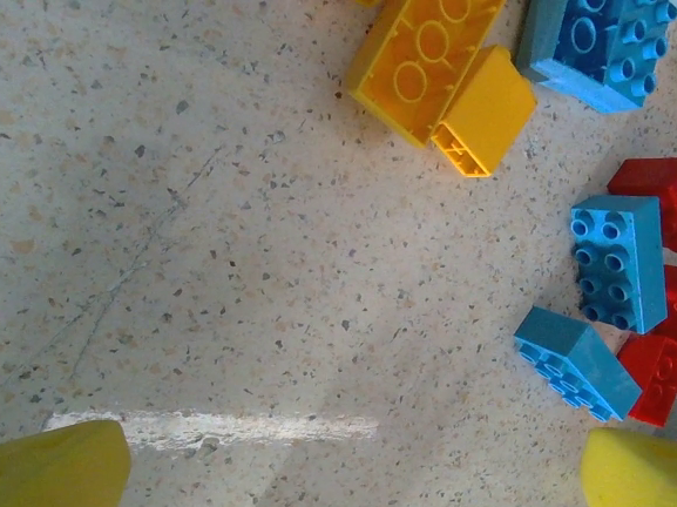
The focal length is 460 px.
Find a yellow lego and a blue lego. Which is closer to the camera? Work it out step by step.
Yellow lego: at (418, 52), depth ≈ 15.0 cm
Blue lego: at (563, 346), depth ≈ 20.2 cm
Comparison: 15.0 < 20.2
Closer to the camera: yellow lego
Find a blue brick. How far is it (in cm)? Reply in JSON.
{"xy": [595, 52], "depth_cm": 18.4}
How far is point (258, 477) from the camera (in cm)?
17.8
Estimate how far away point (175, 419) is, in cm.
15.9
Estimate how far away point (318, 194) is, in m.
0.17
